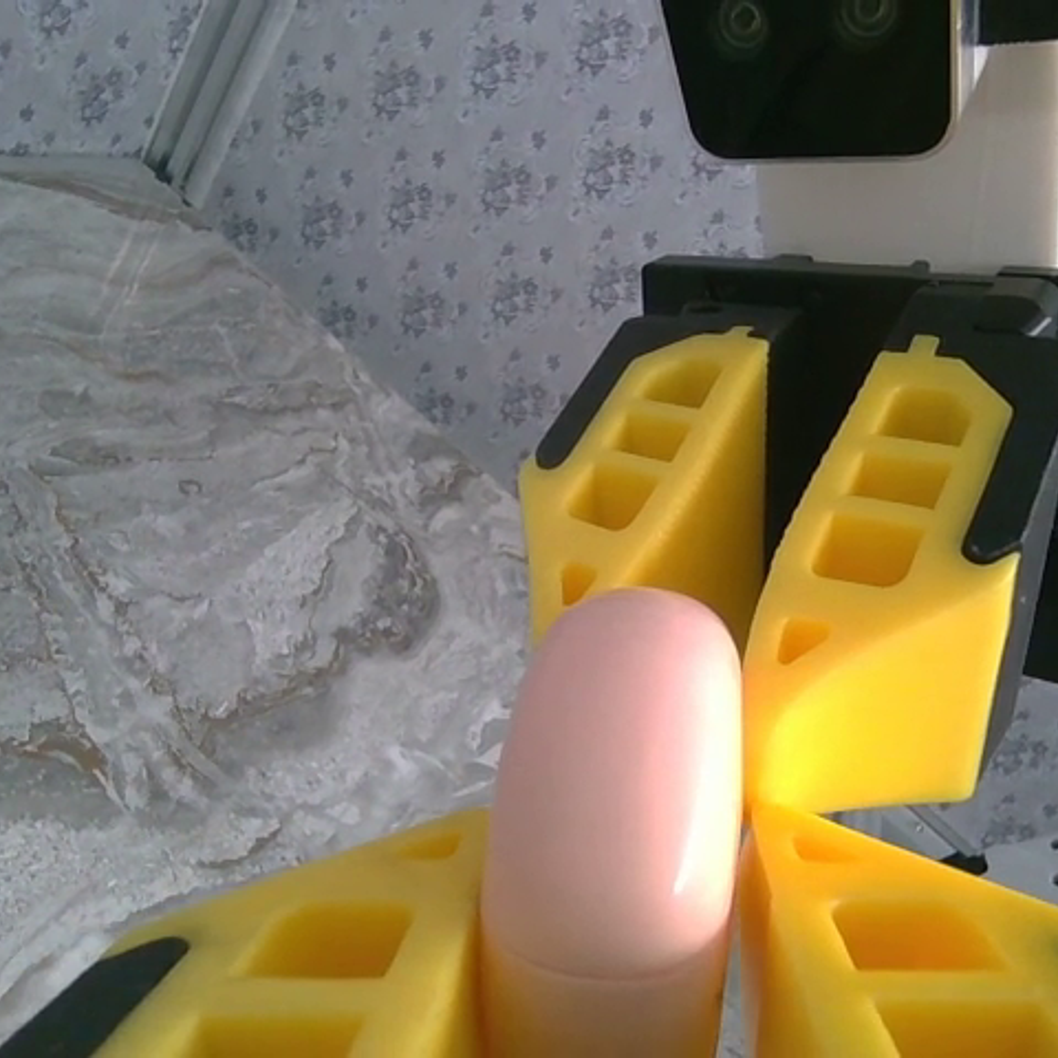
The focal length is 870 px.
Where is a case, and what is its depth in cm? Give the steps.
Position in the image: (622, 818)
Edge pixels: (489, 814), (739, 841)
Apparent size = sqrt((739 - 489)^2 + (841 - 814)^2) = 251 px
Physical size: about 2.0 cm
Depth = focal length * physical size / apparent size = 870 * 2.0 / 251 = 6.9 cm
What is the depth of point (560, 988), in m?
0.062
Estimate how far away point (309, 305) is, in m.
0.769
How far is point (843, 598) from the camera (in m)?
0.100
